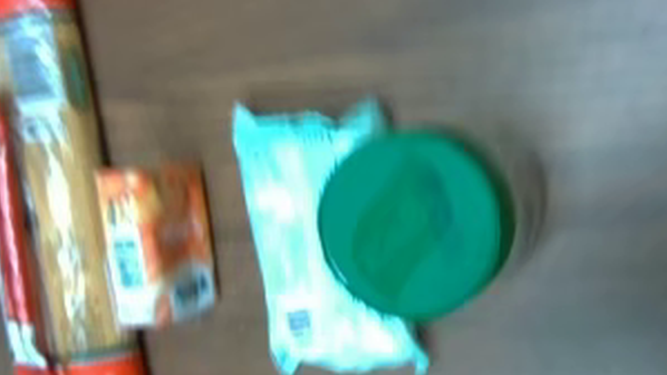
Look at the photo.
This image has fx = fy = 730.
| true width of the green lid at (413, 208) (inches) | 2.5 |
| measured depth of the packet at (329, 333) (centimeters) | 34.0 |
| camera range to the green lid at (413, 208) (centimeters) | 24.4 |
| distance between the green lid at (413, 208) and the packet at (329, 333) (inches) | 4.5 |
